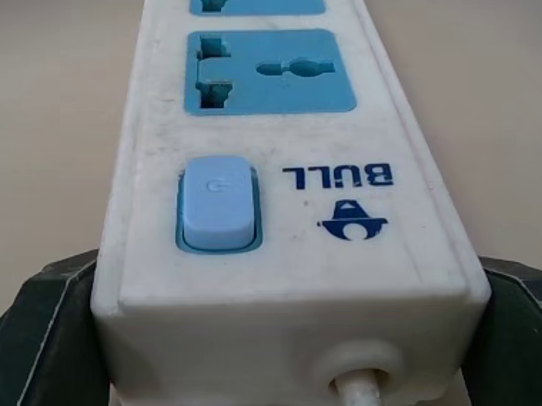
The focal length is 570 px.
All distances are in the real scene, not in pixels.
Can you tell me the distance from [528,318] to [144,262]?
0.166 feet

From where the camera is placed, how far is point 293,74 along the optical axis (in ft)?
0.378

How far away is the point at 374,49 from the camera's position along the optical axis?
12.6 cm

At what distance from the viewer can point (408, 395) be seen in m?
0.092

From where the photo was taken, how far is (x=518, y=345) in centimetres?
7.4

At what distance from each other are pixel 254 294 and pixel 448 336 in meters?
0.029

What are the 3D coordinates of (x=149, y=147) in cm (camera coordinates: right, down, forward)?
(-2.1, -1.0, 9.7)

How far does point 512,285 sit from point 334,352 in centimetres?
2.6

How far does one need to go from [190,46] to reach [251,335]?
0.231ft

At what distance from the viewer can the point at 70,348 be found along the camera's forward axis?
67mm

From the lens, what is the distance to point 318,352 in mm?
81

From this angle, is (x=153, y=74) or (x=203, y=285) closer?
(x=203, y=285)

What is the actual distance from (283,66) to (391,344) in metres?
0.063

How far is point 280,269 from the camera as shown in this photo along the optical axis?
0.078 metres

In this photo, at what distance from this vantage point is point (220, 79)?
0.114 metres

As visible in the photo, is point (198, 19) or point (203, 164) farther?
point (198, 19)

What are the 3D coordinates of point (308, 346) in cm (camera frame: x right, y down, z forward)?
(0.5, 2.0, 8.0)

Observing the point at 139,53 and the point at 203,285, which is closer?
the point at 203,285

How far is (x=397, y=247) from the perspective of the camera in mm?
82

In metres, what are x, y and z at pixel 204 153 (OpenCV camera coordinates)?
(-0.011, -0.008, 0.095)
